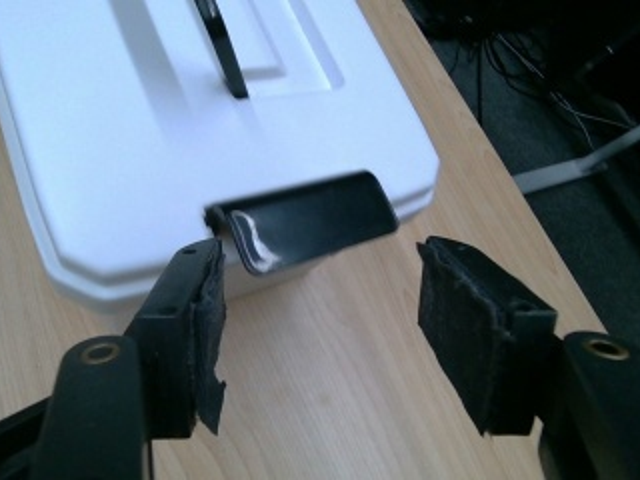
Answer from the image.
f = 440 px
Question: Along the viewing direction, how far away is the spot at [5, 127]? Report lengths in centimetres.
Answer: About 14.9 cm.

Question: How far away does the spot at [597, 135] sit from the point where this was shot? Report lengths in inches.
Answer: About 66.8 in.

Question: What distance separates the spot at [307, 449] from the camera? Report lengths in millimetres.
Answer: About 281 mm.

